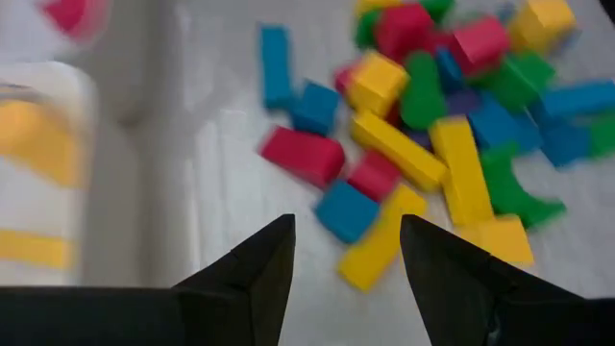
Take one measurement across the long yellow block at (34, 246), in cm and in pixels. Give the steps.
Real size ≈ 1.7 cm
Edge pixels: (32, 263), (36, 235)
Size in the image = √((36 − 32)² + (263 − 235)²) = 28 px
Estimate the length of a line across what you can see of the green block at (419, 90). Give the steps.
Real size ≈ 2.7 cm
Edge pixels: (403, 91), (440, 89)
Size in the image = √((440 − 403)² + (91 − 89)²) = 37 px
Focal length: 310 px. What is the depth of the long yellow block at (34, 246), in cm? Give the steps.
Depth = focal length × real size / size in the image = 310 × 1.7 / 28 = 18.8 cm
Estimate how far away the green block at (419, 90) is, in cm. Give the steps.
Depth = focal length × real size / size in the image = 310 × 2.7 / 37 = 22.6 cm
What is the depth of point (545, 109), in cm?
25.4
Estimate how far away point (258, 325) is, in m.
0.068
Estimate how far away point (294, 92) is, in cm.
24.2
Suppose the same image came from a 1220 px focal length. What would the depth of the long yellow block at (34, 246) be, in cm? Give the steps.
Depth = focal length × real size / size in the image = 1220 × 1.7 / 28 = 74.1 cm
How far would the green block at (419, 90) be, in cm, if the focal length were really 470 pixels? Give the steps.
Depth = focal length × real size / size in the image = 470 × 2.7 / 37 = 34.3 cm
